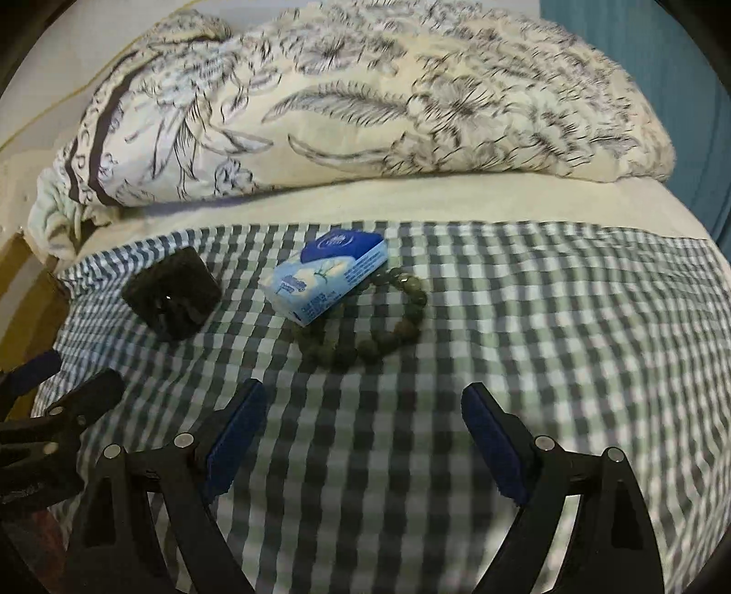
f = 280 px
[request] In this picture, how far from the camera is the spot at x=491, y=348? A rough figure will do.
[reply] The depth is 14cm.
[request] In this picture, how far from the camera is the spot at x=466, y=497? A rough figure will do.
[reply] The depth is 10cm.
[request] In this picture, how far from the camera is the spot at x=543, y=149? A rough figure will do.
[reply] The depth is 22cm.
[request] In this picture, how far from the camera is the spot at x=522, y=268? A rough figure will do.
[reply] The depth is 17cm.
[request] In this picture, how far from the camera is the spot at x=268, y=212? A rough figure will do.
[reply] The depth is 27cm.
